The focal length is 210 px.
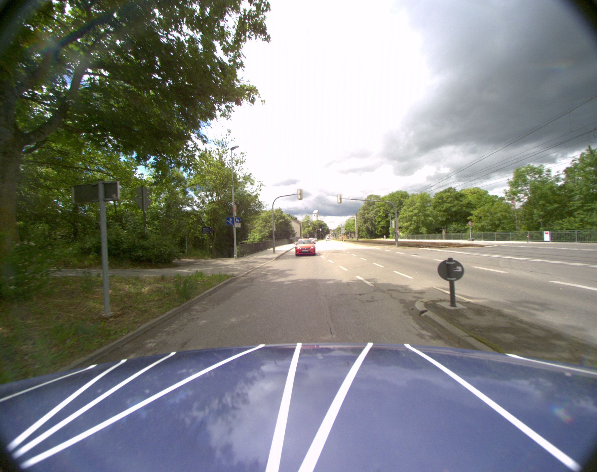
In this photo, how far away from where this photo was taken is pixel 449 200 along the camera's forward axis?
2212 inches

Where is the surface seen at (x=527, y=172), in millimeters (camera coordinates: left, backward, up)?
(-28000, -25824, 8121)

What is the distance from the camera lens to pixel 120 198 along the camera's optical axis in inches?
720

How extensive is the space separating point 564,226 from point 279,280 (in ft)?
109

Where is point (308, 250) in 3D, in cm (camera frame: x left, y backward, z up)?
(-79, -1809, -104)

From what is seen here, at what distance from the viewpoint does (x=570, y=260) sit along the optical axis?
1119 cm

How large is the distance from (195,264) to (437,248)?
26.1 meters

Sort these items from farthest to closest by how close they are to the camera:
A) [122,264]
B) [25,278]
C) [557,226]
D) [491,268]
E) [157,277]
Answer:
[557,226], [491,268], [122,264], [157,277], [25,278]

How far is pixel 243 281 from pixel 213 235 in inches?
500

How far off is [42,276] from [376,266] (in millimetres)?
12879

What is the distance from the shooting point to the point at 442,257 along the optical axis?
15.5 metres

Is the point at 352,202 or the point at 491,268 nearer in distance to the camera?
the point at 491,268

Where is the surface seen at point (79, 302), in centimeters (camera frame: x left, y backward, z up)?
(434, -414, -126)

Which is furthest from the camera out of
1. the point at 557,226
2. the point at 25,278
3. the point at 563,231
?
the point at 557,226

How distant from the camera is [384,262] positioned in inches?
571

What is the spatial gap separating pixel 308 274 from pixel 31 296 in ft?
28.7

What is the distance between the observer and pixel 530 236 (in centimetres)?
2647

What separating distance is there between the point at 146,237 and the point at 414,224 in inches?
2331

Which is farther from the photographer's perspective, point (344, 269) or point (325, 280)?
point (344, 269)

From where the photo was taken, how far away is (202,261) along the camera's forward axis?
14907mm

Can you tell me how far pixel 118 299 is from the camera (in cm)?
479

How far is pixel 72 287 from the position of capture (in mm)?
4917

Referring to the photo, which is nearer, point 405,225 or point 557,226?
point 557,226
